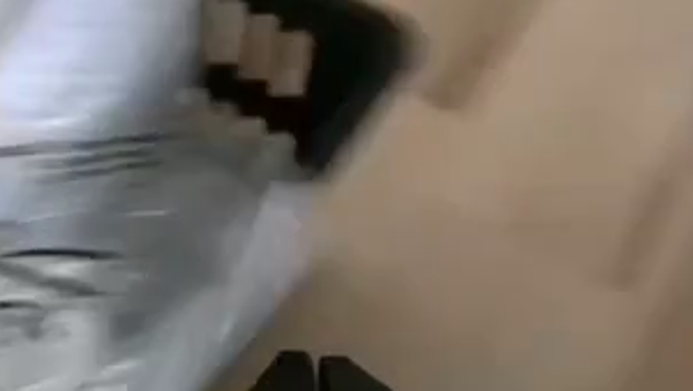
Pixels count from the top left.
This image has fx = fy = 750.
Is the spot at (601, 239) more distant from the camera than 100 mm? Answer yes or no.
Yes
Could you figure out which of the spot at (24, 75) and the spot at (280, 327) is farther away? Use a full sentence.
Checking the spot at (24, 75) against the spot at (280, 327), the farther from the camera turns out to be the spot at (280, 327).
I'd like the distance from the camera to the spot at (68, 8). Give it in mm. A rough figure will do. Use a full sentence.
The range from the camera to the spot at (68, 8) is 116 mm.
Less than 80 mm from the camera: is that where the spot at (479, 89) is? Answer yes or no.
No
